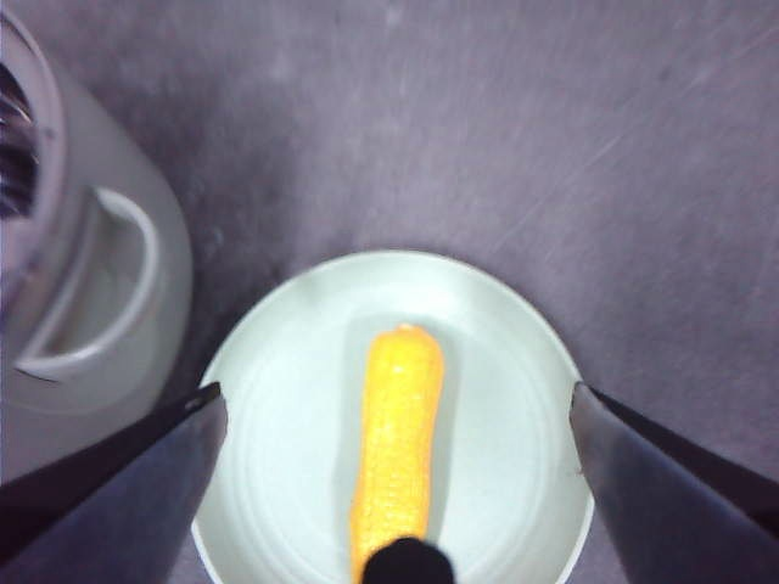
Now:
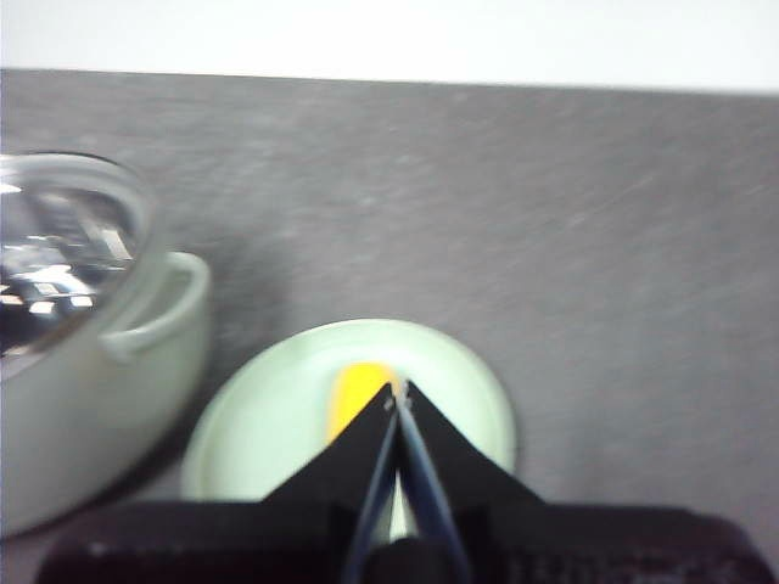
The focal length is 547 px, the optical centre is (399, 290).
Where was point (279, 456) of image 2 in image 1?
[295, 434]
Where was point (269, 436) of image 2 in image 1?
[281, 405]
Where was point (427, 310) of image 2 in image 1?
[480, 221]
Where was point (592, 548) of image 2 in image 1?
on the gripper
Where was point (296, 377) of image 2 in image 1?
[309, 324]
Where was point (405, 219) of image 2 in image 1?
[450, 57]
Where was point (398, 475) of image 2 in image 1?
on the gripper
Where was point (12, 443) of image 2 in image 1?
out of view
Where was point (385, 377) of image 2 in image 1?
[429, 355]
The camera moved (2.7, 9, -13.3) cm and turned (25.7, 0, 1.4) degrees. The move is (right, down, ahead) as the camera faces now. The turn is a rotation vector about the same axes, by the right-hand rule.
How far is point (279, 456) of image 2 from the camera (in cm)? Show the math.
Same point in image 1: (295, 434)
Lens distortion: small
With the camera's turn undone = (295, 434) rotated by (-25.7, 0, -1.4) degrees = (275, 760)
Parallax in y = 760 - 456 = 304 px
Pixels from centre = 760 - 290 = 470 px
Depth = (focal length * move down - pixels from centre * move ahead) / parallax = (547 * 9 - 470 * (-13.3)) / 304 = (4923 - (-6251)) / 304 = 11174 / 304 = 36.8 cm
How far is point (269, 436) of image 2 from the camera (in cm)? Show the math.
Same point in image 1: (281, 405)
Lens distortion: small
With the camera's turn undone = (281, 405) rotated by (-25.7, 0, -1.4) degrees = (260, 715)
Parallax in y = 715 - 436 = 279 px
Pixels from centre = 715 - 290 = 425 px
Depth = (focal length * move down - pixels from centre * move ahead) / parallax = (547 * 9 - 425 * (-13.3)) / 279 = (4923 - (-5652.5)) / 279 = 10575.5 / 279 = 37.9 cm
